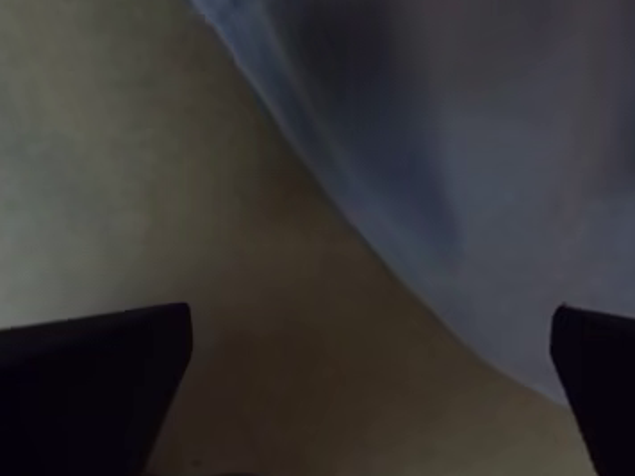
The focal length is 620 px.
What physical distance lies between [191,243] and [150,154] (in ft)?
0.07

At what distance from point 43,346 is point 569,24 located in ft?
0.42

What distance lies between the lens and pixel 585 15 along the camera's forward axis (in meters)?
0.13

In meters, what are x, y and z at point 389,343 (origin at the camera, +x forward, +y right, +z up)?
(0.155, 0.018, -0.027)

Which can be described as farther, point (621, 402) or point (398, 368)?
point (398, 368)

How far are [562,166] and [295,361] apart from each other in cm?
8.2

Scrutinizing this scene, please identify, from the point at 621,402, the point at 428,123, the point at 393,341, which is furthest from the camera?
the point at 393,341

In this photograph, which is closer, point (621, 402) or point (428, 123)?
point (621, 402)

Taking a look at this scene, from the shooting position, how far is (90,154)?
0.446 feet

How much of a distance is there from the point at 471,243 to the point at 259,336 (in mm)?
57

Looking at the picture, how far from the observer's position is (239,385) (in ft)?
0.51

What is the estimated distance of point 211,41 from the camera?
130 millimetres

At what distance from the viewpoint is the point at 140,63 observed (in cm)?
13.0

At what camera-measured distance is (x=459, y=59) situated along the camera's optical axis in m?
0.13

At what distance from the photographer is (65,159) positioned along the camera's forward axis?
136 millimetres

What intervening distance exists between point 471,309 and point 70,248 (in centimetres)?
10.0

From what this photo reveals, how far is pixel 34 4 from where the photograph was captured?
0.407 ft

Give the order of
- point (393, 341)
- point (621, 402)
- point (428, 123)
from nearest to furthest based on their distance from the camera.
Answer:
point (621, 402) → point (428, 123) → point (393, 341)

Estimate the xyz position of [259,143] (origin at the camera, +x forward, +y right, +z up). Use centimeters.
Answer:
(13.7, -1.3, 2.1)

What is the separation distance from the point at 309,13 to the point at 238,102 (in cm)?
2.5

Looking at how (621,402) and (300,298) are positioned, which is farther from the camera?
(300,298)

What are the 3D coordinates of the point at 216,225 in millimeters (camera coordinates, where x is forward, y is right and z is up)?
(143, -23, 3)

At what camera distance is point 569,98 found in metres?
0.13
